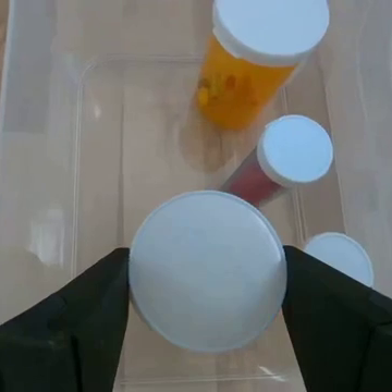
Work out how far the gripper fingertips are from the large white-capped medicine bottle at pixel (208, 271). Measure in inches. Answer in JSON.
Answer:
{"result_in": 0.5}
